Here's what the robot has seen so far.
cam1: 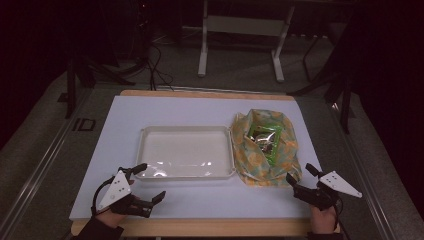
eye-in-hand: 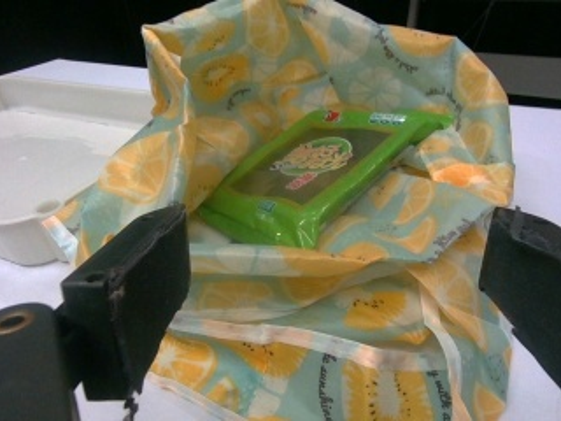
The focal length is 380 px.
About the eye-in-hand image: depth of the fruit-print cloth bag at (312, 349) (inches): 5.8
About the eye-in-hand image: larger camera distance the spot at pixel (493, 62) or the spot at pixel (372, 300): spot at pixel (493, 62)
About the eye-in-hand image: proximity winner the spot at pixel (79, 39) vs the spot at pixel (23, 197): spot at pixel (23, 197)
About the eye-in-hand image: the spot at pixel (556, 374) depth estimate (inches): 2.8
